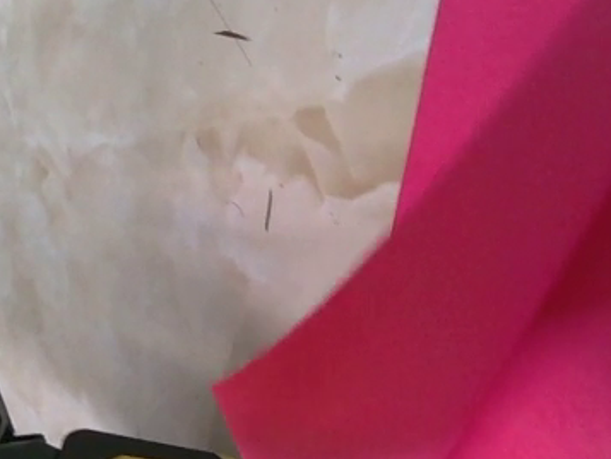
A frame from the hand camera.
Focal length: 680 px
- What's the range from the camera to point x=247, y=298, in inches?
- Approx. 6.7 inches
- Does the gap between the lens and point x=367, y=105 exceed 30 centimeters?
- No
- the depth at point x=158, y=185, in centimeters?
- Approx. 19.1 centimeters
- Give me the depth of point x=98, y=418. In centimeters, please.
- Approx. 22.7 centimeters
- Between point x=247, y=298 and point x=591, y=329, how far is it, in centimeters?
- Approx. 8.4 centimeters
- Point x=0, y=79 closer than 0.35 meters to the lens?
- Yes
